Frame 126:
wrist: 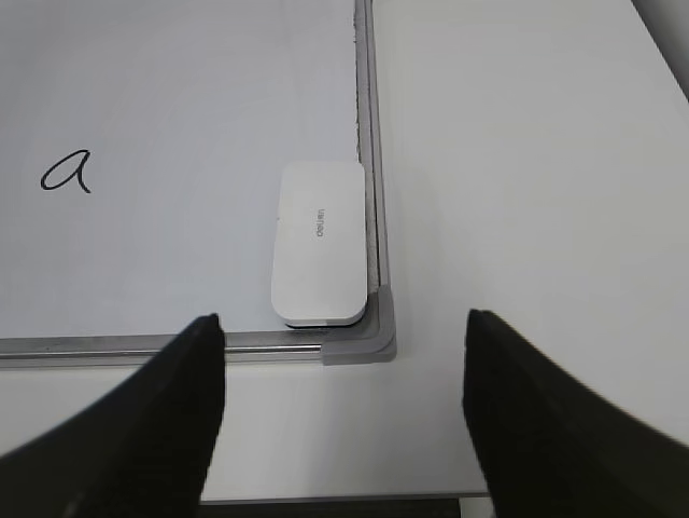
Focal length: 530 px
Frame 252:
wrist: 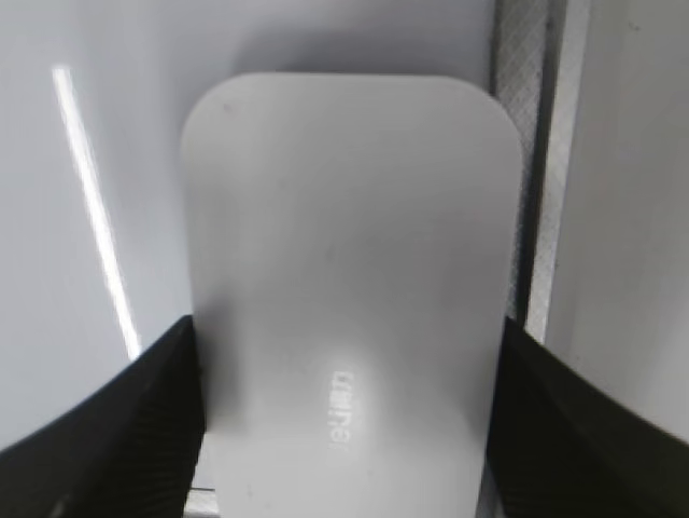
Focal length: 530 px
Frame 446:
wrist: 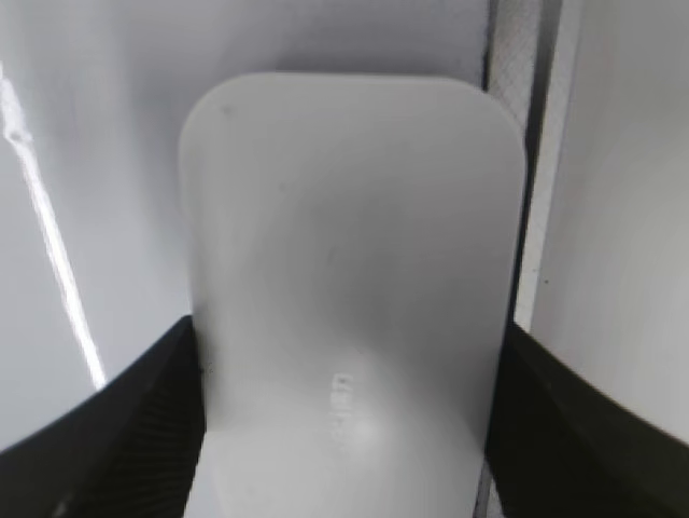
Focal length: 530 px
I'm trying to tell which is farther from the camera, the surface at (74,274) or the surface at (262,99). the surface at (74,274)
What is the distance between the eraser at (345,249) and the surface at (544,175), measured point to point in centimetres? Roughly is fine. 6cm
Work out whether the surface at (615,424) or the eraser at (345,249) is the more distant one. the eraser at (345,249)
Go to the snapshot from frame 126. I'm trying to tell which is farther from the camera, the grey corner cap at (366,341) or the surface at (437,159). the surface at (437,159)
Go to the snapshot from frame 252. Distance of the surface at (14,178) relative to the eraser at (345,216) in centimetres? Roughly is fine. 9cm
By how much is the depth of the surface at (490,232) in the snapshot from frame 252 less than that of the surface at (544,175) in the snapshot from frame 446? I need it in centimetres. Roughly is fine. 3cm
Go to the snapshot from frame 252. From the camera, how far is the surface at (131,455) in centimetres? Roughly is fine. 7cm
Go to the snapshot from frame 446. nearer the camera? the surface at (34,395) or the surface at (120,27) the surface at (120,27)
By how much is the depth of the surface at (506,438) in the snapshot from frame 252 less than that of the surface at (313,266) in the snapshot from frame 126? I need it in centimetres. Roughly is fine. 24cm
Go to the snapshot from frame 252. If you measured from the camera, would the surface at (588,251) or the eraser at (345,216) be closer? the eraser at (345,216)
